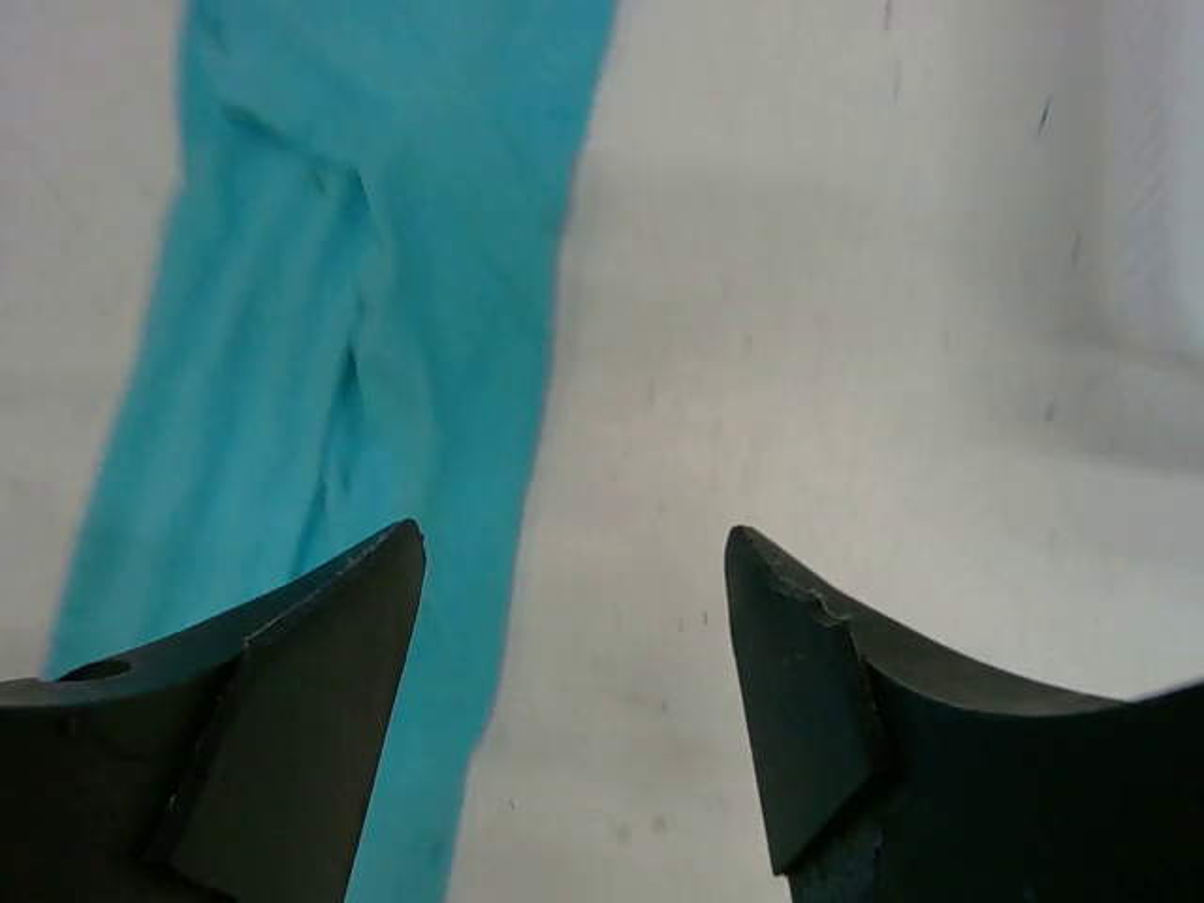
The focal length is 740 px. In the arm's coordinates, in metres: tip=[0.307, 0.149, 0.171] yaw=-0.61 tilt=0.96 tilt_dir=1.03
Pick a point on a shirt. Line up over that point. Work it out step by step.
Shirt: at (339, 283)
Going straight down, the gripper lands at: (624, 529)
Error right in the picture ≈ -0.122 m
Error up in the picture ≈ 0.104 m
Picture right, in the arm's axes = (cos(yaw), sin(yaw)) = (cos(-0.61), sin(-0.61)) = (0.820, -0.573)
Picture up, in the arm's axes = (-sin(yaw), cos(yaw)) = (0.573, 0.820)
Move = error right × picture right + error up × picture up = -0.122 × (0.820, -0.573) + 0.104 × (0.573, 0.820) = (-0.040, 0.155) m
Target = tip + move = (0.307, 0.149) + (-0.040, 0.155) = (0.267, 0.304) m
Distance to move = √((-0.040)² + 0.155²) = 0.160 m
Already lined up (within 0.02 m)? 0.160 ≥ 0.02, so no
